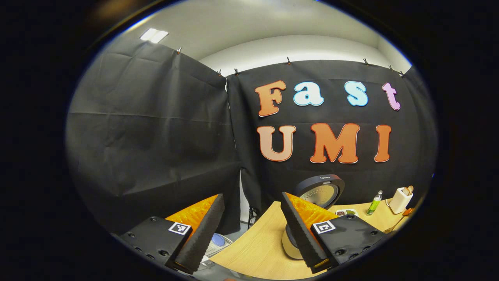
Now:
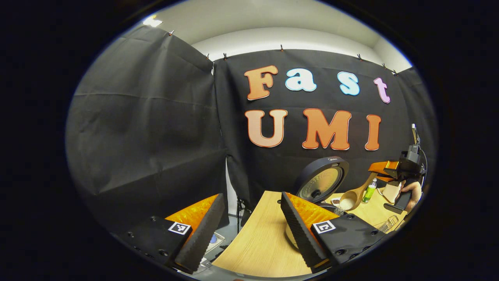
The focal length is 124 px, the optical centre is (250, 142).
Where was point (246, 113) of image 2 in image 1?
[258, 129]
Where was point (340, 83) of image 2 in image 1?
[348, 94]
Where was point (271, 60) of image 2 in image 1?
[279, 74]
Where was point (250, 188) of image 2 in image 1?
[262, 198]
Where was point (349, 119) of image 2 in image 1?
[358, 132]
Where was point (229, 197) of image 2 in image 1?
[241, 205]
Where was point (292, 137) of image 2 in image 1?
[300, 152]
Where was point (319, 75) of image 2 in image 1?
[326, 87]
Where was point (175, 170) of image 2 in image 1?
[191, 181]
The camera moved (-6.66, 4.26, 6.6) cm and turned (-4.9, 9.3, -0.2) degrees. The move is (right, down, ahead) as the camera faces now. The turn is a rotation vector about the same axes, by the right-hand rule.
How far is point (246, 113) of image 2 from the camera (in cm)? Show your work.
Same point in image 1: (258, 129)
Lens distortion: small
Without the rotation = (258, 129) rotated by (4.9, -9.3, 0.2) degrees = (238, 118)
Parallax in x = 238 − 246 = -8 px, too small to triangulate
Depth by eye ≈ 95.0 cm
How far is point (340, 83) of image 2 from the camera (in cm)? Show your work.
Same point in image 1: (348, 94)
Lens distortion: too large to triangulate
Depth by eye ≈ 62.7 cm
